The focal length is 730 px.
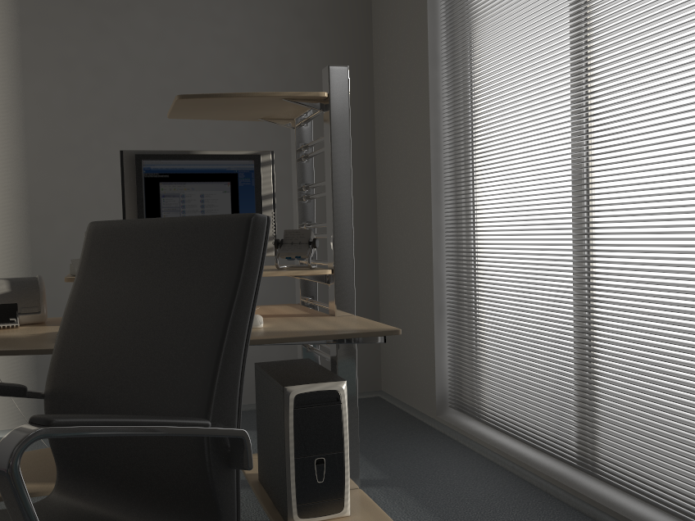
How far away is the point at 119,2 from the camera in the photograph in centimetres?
398

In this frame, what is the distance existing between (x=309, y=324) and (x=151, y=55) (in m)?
2.44

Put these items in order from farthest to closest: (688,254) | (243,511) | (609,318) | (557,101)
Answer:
(557,101)
(243,511)
(609,318)
(688,254)

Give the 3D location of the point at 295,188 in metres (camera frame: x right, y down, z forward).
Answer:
(-0.20, -0.29, 2.88)

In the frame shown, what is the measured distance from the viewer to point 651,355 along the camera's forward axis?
7.60 ft

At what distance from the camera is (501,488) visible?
110 inches

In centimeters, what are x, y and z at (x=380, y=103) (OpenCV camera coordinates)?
(20, -94, 434)

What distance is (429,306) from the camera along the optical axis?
3773mm

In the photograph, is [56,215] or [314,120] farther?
[314,120]

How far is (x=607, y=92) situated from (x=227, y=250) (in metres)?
1.72

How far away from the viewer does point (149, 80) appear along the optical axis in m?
4.04

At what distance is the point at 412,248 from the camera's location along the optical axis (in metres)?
3.96

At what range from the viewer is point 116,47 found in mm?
3979

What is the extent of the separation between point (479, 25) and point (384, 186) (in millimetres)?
1240

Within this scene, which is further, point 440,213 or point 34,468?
point 440,213

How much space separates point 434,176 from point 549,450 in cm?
150

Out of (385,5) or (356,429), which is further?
(385,5)

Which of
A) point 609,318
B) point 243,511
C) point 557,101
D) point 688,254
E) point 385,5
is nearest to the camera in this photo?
point 688,254

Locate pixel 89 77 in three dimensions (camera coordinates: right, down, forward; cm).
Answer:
(-137, -98, 394)

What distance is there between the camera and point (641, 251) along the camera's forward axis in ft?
7.65

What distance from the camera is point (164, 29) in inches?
159

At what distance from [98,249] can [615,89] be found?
1940mm

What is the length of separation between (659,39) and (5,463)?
7.08 feet
